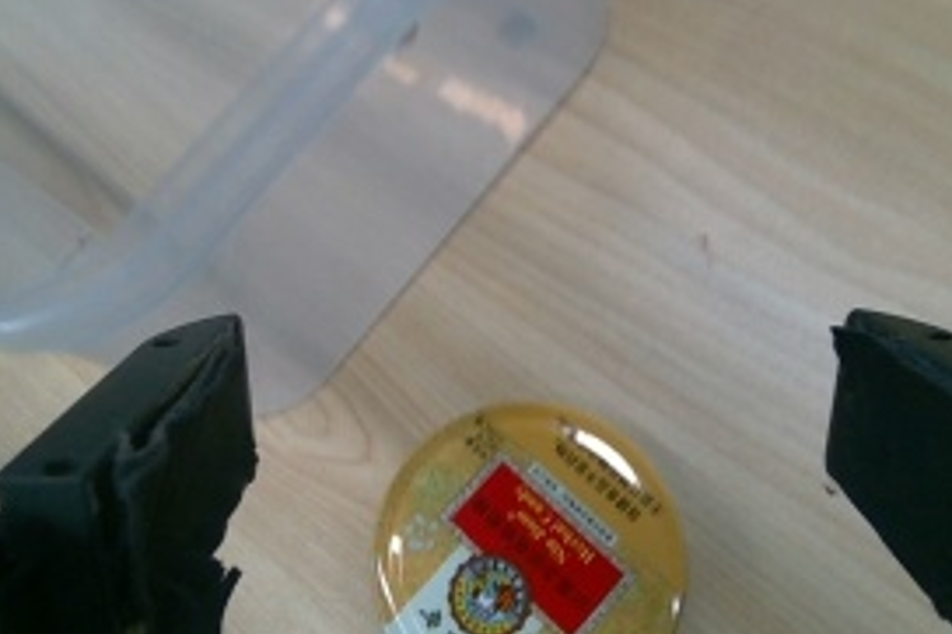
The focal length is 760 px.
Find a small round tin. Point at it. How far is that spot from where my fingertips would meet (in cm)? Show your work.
Where the fingertips would meet: at (538, 342), depth ≈ 11.2 cm
Small round tin: at (526, 534), depth ≈ 16.7 cm
Forward = object depth - fingertip depth = 16.7 - 11.2 = 5.5 cm
Right of the fingertips ≈ 0.2 cm
Down from the fingertips ≈ 4.5 cm
Straight-line distance = √(forward² + right² + down²) = √(5.5² + 0.2² + 4.5²) = 7.1 cm
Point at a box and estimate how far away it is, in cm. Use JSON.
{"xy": [138, 106], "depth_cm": 25.0}
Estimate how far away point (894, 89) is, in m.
0.220
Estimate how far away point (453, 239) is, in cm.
22.0
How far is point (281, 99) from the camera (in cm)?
12.1
